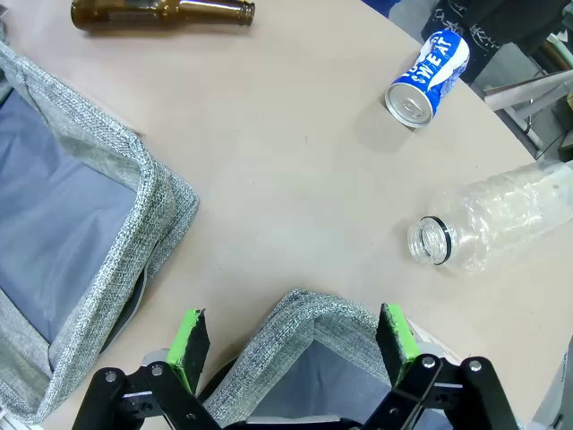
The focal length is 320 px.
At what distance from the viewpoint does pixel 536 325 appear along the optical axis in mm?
299

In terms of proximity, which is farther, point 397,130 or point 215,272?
point 397,130

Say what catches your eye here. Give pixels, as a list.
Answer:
- clear ribbed plastic bottle (501, 219)

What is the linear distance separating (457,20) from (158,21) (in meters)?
1.074

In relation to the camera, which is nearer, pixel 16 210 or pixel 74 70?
pixel 16 210

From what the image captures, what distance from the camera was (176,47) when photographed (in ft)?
0.926

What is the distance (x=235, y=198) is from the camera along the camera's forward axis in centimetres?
26.8

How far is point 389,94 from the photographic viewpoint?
0.941 ft

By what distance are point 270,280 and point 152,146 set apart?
15.7 centimetres

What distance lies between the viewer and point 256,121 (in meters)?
0.282

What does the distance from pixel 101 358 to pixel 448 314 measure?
1.069ft

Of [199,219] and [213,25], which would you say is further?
[213,25]

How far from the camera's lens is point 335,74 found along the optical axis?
0.302 m

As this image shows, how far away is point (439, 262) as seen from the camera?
0.896 feet

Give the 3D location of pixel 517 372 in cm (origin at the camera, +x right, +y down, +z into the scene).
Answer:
(27.9, 18.2, 28.6)

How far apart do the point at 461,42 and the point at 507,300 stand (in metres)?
0.292

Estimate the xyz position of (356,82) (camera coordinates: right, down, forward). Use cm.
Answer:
(7.2, -14.2, 30.4)

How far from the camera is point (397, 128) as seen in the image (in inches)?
11.93
